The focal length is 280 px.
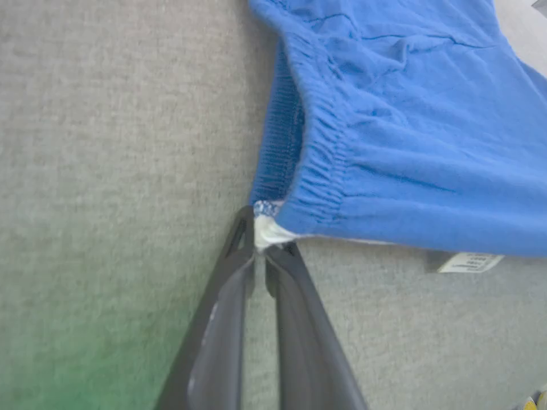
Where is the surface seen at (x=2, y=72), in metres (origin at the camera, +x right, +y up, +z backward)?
(-0.097, 0.048, -0.088)

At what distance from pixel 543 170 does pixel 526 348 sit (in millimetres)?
121

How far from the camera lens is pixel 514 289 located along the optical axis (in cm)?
18.7

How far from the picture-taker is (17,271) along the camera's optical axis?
0.080m

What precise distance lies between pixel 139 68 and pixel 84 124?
0.034m

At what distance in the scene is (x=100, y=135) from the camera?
98 mm

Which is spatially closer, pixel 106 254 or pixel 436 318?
pixel 106 254

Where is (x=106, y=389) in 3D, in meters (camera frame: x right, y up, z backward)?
(-0.054, -0.060, -0.086)

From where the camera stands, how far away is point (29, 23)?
0.311 ft

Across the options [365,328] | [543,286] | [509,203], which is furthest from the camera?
[543,286]

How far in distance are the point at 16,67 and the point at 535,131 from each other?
0.318 meters

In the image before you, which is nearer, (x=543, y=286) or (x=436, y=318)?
(x=436, y=318)

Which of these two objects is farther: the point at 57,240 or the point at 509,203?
the point at 509,203

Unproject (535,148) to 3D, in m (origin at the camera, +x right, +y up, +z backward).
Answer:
(0.191, 0.041, -0.212)

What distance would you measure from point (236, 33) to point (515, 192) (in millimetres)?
184

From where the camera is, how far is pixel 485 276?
7.03 inches

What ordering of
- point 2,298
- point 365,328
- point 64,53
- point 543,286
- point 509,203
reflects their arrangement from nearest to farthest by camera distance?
point 2,298 → point 64,53 → point 365,328 → point 509,203 → point 543,286

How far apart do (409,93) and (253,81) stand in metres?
0.099

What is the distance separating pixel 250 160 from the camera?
12.2cm

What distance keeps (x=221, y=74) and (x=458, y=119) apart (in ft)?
0.504

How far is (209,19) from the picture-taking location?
0.426 feet

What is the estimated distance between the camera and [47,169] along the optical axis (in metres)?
0.089

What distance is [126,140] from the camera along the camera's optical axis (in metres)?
0.101
